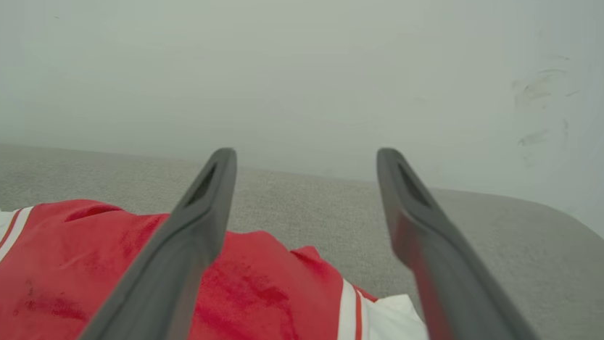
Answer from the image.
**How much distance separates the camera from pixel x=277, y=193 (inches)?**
Depth: 16.6 in.

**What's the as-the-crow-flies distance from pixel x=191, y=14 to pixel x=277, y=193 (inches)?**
It comes to 13.9 in.

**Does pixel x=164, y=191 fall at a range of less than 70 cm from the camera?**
yes

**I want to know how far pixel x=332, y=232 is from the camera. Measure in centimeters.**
Around 35.8 cm.

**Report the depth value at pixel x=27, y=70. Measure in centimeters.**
It's about 63.8 cm away.

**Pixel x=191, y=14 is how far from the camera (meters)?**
Roughly 0.565 m from the viewpoint.

